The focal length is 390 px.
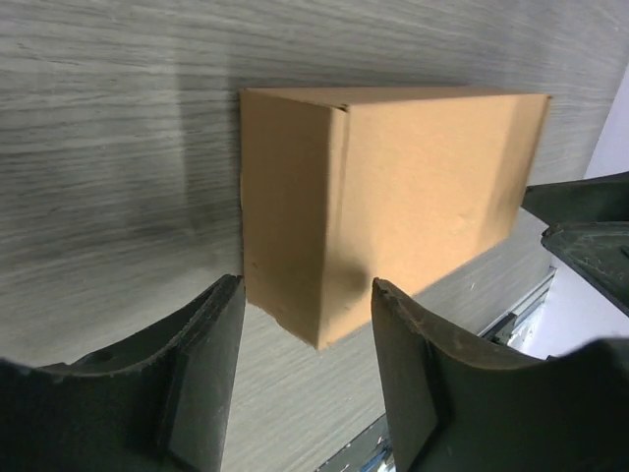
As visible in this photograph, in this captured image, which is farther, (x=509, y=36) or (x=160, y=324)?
(x=509, y=36)

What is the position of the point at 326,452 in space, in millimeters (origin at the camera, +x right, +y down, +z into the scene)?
(9, 171, 305)

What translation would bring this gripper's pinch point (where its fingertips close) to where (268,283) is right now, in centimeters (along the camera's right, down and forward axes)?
(-1.6, 0.1, 1.0)

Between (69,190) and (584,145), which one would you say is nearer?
(69,190)

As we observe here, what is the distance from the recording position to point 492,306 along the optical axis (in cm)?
50.0

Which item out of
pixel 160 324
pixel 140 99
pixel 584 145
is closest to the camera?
pixel 160 324

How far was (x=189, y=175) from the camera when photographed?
13.9 centimetres

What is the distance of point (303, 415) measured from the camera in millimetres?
258

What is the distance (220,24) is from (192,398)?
11.5 cm

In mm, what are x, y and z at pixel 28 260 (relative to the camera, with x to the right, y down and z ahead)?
(-85, 6, 113)

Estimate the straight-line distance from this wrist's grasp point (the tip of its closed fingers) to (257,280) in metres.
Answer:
0.027

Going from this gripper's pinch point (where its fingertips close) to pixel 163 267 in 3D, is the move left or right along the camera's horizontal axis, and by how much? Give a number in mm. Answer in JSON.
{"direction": "left", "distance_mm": 54}

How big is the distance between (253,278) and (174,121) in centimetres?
7.2

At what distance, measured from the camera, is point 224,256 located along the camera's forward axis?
0.164 meters

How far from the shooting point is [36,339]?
0.122 metres

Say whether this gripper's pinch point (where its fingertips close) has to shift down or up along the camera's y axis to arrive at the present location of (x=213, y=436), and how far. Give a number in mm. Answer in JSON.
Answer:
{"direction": "down", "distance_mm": 36}

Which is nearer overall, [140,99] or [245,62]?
[140,99]

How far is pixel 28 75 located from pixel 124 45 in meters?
0.026

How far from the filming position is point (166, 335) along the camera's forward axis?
0.286 feet

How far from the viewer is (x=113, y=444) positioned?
0.058 m

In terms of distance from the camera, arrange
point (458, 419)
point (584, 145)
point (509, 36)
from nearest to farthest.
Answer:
1. point (458, 419)
2. point (509, 36)
3. point (584, 145)

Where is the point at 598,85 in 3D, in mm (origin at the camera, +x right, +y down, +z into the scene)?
(358, -194, 483)

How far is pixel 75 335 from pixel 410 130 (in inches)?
5.40

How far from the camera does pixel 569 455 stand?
0.042 metres

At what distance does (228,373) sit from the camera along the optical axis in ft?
0.404

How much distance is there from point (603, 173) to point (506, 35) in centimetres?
47.4

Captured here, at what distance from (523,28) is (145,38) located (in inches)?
11.08
